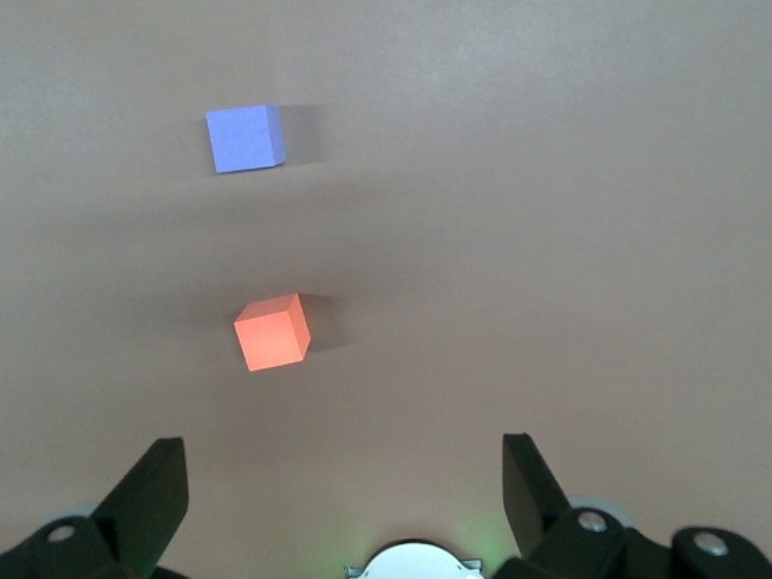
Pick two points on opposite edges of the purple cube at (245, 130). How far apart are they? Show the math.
True size ≈ 6.0 cm
Opposite edges: (243, 107), (250, 169)
Size in the image = sqrt((250 - 243)^2 + (169 - 107)^2) = 62 px
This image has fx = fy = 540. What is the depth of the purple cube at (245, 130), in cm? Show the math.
Depth = focal length * true size / size in the image = 540 * 6.0 / 62 = 52.3 cm
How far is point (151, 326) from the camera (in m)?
0.65
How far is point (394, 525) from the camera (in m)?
0.71
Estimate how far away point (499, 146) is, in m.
0.58
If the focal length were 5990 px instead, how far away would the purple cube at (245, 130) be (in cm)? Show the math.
Depth = focal length * true size / size in the image = 5990 * 6.0 / 62 = 579.7 cm
